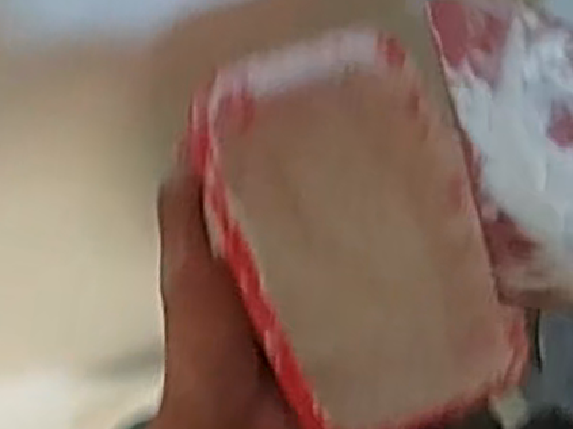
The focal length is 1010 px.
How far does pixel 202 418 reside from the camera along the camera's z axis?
1.412ft

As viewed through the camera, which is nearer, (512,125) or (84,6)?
(512,125)

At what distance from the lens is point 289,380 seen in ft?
1.254

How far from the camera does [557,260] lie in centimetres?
35.2

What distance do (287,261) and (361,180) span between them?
0.051 metres

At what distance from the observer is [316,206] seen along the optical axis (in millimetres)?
468

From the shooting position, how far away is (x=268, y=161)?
471 mm

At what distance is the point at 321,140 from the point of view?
471 millimetres

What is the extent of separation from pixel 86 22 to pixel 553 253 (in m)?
0.216

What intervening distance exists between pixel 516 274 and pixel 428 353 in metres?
0.089

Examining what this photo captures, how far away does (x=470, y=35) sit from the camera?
12.52 inches

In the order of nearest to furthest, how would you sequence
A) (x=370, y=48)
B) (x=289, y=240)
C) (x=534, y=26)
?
1. (x=534, y=26)
2. (x=370, y=48)
3. (x=289, y=240)

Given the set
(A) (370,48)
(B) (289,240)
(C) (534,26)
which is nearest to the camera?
(C) (534,26)

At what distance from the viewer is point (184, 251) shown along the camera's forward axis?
0.431 meters

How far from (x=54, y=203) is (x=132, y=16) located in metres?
0.221

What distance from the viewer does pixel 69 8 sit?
16.53 inches

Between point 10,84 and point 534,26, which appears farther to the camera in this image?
point 10,84

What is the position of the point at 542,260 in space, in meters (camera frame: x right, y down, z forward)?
(0.092, 0.016, 0.356)

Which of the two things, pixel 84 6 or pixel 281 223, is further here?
pixel 281 223

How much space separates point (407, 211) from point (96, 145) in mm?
171

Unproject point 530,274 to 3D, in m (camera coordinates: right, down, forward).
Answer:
(0.089, 0.022, 0.363)

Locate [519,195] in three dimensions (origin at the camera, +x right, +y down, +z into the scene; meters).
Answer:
(0.080, -0.007, 0.343)

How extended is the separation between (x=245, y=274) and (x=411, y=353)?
98 mm
